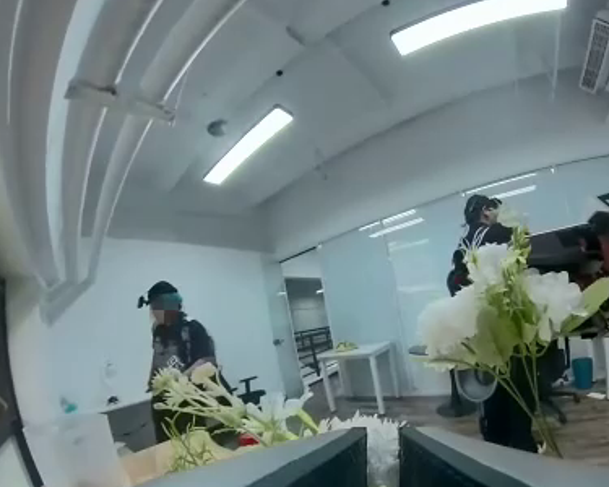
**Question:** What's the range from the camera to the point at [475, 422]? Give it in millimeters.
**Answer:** approximately 1368 mm

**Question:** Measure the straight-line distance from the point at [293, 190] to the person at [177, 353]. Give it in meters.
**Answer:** approximately 2.947 m

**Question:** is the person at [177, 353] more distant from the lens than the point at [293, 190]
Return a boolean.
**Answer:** false

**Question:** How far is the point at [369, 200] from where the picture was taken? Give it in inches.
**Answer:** approximately 123.3 in

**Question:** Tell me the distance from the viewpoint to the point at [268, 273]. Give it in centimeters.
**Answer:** approximately 392.0 cm

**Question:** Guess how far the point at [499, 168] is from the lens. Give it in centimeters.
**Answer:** approximately 213.1 cm

